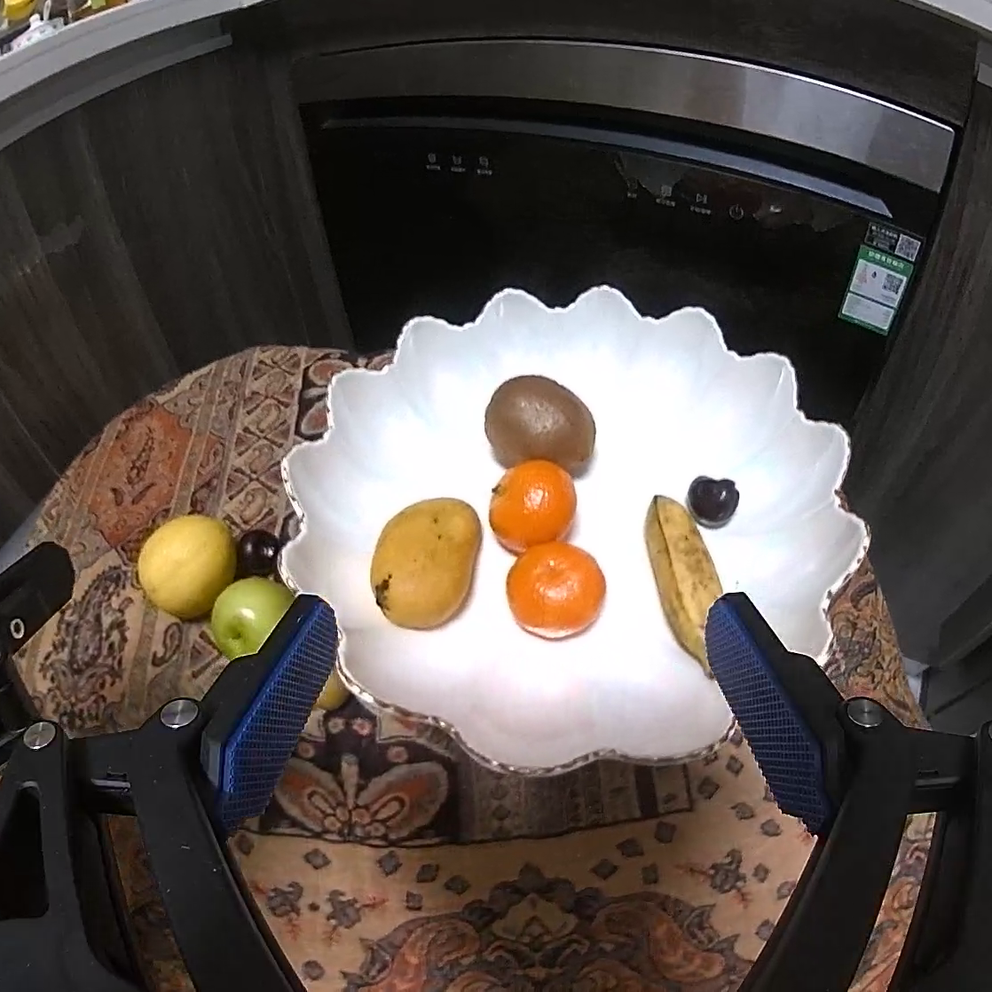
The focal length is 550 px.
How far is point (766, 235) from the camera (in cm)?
35.7
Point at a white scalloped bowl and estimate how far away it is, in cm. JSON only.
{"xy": [681, 409], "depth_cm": 33.0}
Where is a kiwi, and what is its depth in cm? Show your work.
Location: (534, 417)
Edges: (484, 417), (594, 428)
Span in the image = √((594 − 484)² + (428 − 417)²) = 111 px
True span ≈ 6.1 cm
Distance = focal length × true span ÷ span in the image = 550 × 6.1 ÷ 111 = 30.2 cm
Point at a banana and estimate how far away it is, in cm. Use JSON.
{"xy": [687, 581], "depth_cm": 24.3}
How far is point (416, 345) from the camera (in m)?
0.329
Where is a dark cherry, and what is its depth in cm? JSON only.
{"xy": [712, 501], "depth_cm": 28.2}
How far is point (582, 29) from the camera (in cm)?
30.9
